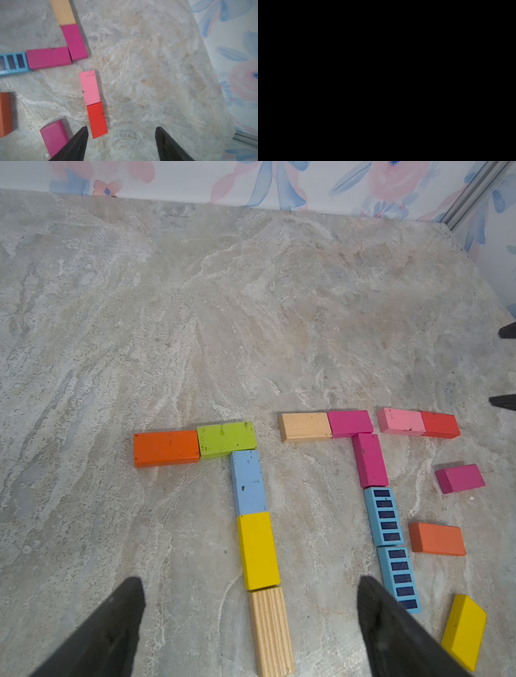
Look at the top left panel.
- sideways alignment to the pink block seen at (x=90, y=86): left by 0.07 m
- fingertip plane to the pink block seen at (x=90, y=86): 0.09 m
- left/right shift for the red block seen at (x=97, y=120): left by 0.05 m
